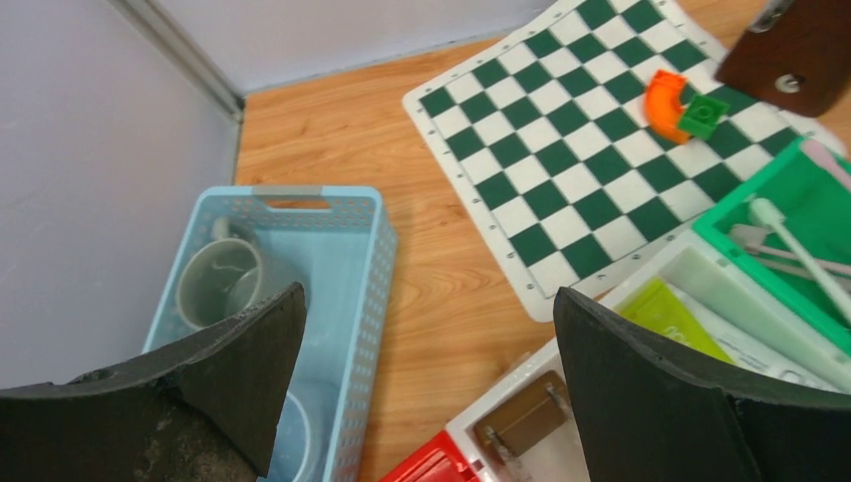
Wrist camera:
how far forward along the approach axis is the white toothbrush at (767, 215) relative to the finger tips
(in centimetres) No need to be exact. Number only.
17
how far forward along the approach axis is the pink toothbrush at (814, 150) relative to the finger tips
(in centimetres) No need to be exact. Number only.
19
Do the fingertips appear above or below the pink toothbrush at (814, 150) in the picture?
below
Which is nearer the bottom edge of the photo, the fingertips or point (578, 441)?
point (578, 441)
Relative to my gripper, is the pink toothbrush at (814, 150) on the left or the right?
right
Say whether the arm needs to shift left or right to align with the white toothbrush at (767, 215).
right
